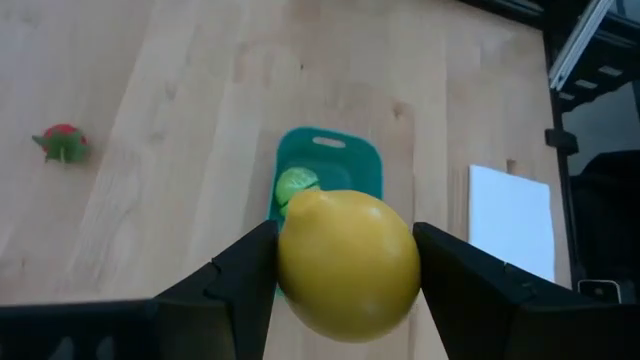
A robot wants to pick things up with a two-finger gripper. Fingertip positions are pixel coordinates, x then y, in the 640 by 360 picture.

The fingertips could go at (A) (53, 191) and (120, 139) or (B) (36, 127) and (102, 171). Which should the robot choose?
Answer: B

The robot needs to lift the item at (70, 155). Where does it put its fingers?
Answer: [[34, 128], [105, 169]]

